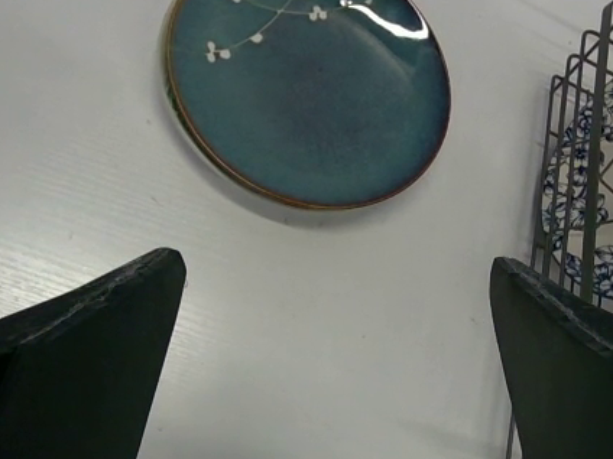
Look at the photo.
[request] Camera-to-teal plate at <310, 71> range?
[A] 784 mm
[B] 425 mm
[reply] [B] 425 mm
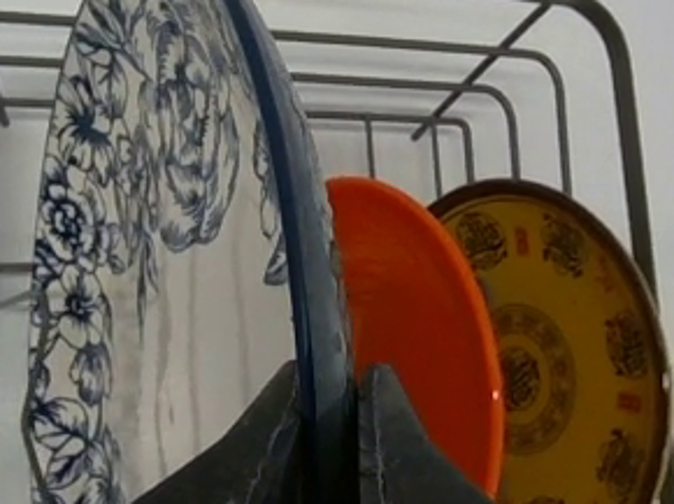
[request] Camera-to-blue-flowered plate at <156, 279> range?
[A] 219 mm
[B] 101 mm
[C] 477 mm
[D] 1038 mm
[reply] [A] 219 mm
